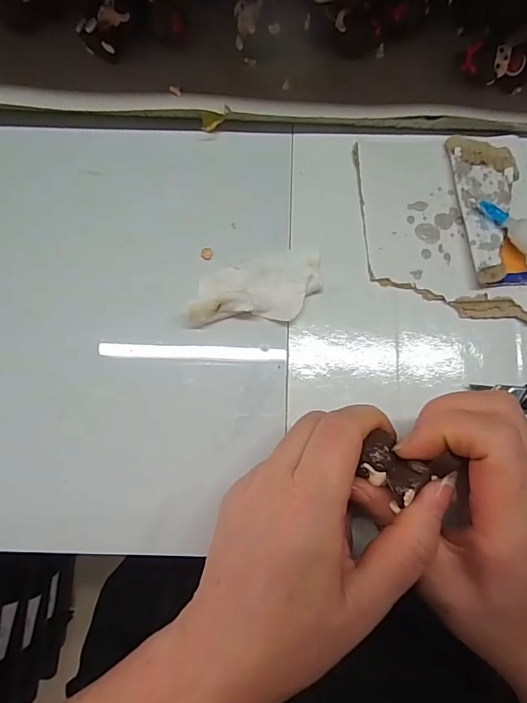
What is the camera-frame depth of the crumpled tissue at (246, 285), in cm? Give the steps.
Edges: (198, 291), (322, 284)
Actual size across the view ≈ 7.0 cm
Apparent size = √((322 − 198)² + (291 − 284)²) = 124 px
Focal length ≈ 440 px
Depth = focal length × actual size / apparent size = 440 × 7.0 / 124 = 24.8 cm
